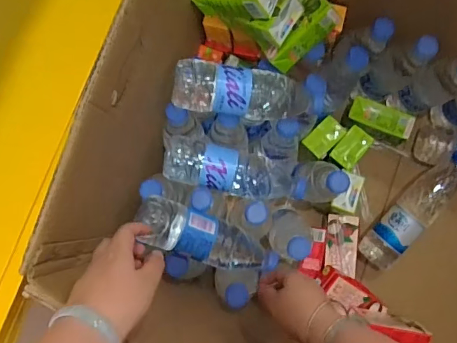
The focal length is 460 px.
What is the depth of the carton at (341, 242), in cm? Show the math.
Endpoints: (347, 215), (343, 274)
Physical size ≈ 10.2 cm
Size in pixels = √((347 − 343)² + (274 − 215)²) = 59 px
Depth = focal length × physical size / size in pixels = 460 × 10.2 / 59 = 79.5 cm
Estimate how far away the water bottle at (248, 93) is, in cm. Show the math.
Endpoints: (173, 83), (324, 106)
Physical size ≈ 20.9 cm
Size in pixels = √((324 − 173)² + (106 − 83)²) = 153 px
Depth = focal length × physical size / size in pixels = 460 × 20.9 / 153 = 62.8 cm
